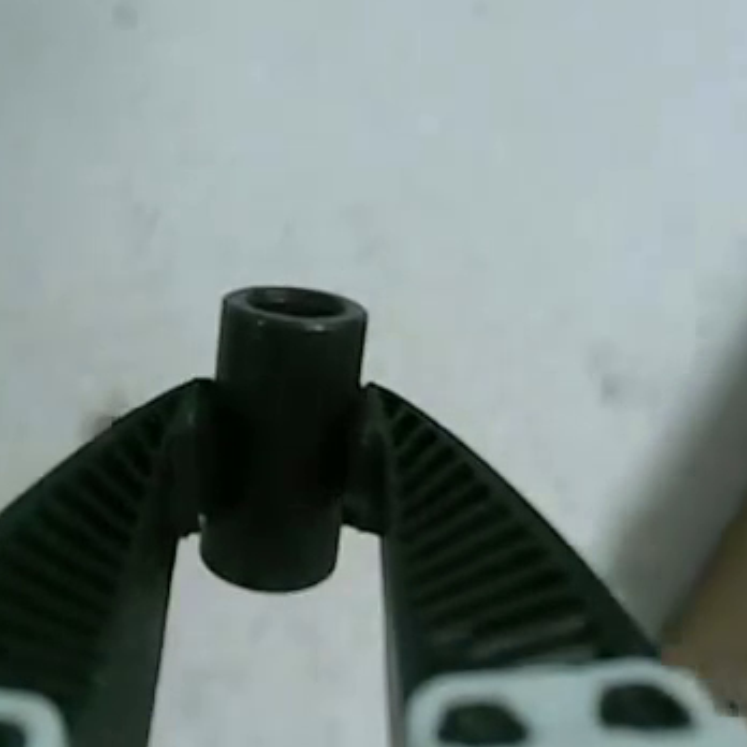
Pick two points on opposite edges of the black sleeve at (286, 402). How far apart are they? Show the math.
True size ≈ 4.3 cm
Opposite edges: (268, 591), (297, 288)
Size in the image = √((297 − 268)² + (591 − 288)²) = 304 px
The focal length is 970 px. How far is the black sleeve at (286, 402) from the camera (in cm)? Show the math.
Depth = focal length × true size ÷ size in the image = 970 × 4.3 ÷ 304 = 13.7 cm
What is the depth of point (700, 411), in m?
0.293
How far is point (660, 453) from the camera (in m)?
0.292
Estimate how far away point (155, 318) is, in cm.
30.0
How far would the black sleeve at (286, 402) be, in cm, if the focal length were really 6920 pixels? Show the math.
Depth = focal length × true size ÷ size in the image = 6920 × 4.3 ÷ 304 = 97.9 cm
